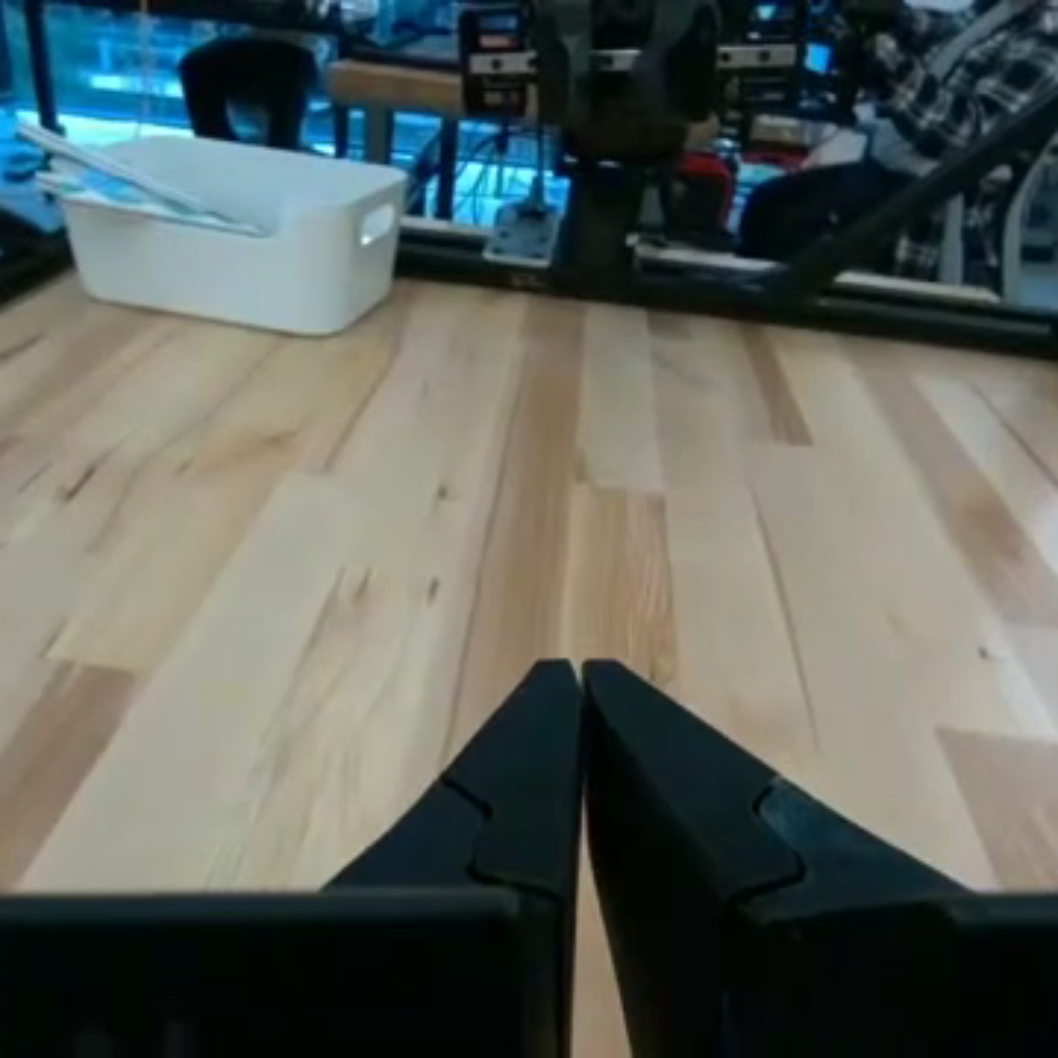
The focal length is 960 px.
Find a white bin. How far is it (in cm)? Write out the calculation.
Pixel: (289, 280)
Edge pixels: (62, 203), (392, 258)
Apparent size = √((392 − 62)² + (258 − 203)²) = 335 px
True size ≈ 20.5 cm
Depth = focal length × true size ÷ apparent size = 960 × 20.5 ÷ 335 = 58.7 cm
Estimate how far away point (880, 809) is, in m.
0.293
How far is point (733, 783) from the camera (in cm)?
7.4
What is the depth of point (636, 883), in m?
0.081
